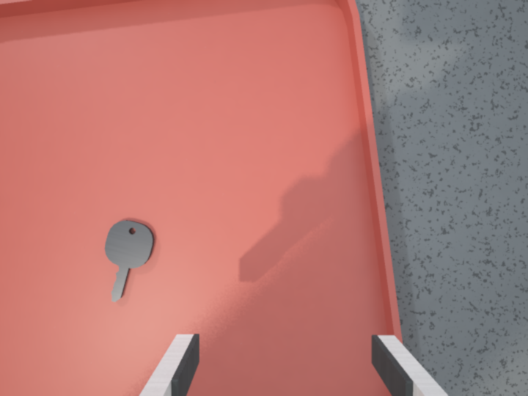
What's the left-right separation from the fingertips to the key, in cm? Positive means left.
+8.9
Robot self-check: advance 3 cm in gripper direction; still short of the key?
yes
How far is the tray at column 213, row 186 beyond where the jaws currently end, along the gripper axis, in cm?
5.4
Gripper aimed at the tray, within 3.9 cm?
no
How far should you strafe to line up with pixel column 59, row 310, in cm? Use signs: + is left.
+13.2
